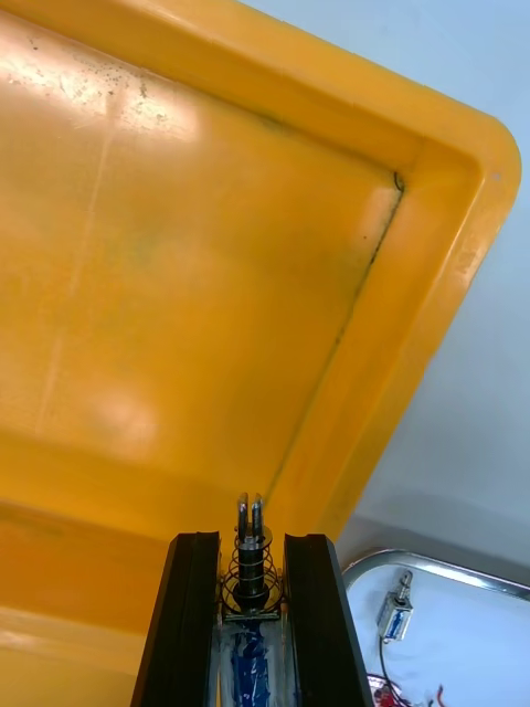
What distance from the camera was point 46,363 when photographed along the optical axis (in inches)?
9.89

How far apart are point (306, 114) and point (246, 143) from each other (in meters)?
0.036

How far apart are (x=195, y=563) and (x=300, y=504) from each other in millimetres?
159

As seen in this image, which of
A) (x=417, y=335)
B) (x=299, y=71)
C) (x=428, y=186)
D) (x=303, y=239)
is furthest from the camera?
(x=303, y=239)

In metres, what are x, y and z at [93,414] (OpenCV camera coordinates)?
(-0.098, 0.044, 0.263)

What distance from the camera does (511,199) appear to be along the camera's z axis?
0.170 meters

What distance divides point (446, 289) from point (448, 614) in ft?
0.925

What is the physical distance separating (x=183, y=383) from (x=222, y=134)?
0.456 feet

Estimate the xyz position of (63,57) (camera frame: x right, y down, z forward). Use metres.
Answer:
(-0.091, -0.136, 0.205)

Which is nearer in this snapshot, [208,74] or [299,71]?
[299,71]

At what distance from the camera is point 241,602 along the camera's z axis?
3.61 inches

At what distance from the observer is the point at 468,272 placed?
0.179m

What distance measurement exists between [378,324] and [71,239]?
0.167m

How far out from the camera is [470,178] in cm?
17.4

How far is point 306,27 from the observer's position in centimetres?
20.9

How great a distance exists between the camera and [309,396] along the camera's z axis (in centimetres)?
26.7

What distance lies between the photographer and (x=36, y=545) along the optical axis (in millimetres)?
264

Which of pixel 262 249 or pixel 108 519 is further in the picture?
pixel 108 519

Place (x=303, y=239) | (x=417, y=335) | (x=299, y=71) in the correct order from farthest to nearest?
(x=303, y=239) → (x=417, y=335) → (x=299, y=71)

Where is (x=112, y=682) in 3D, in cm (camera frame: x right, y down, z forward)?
(-11.0, 26.2, 33.1)

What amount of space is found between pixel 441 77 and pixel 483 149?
0.266 feet

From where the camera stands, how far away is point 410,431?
0.281m

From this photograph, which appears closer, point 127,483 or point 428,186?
point 428,186
